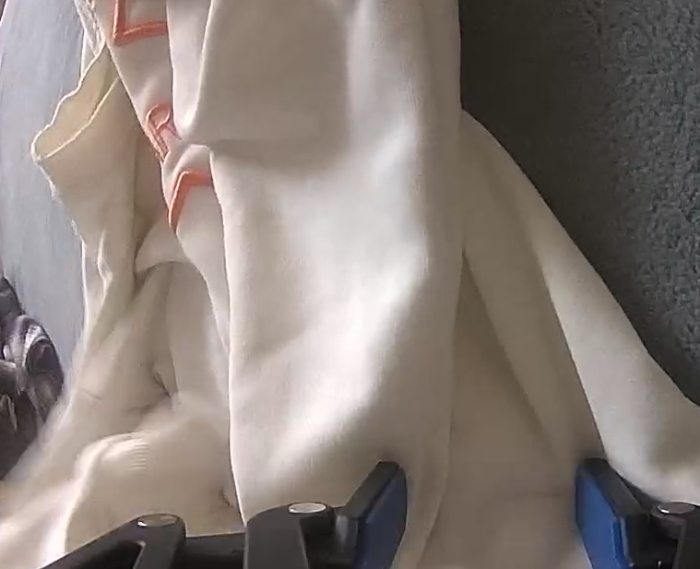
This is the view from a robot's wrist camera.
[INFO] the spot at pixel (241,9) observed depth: 15.0 cm.
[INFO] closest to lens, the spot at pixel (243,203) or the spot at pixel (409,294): The spot at pixel (409,294).
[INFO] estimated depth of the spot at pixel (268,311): 15.9 cm.
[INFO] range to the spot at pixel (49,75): 47.2 cm.
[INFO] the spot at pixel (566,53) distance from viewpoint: 13.2 cm.
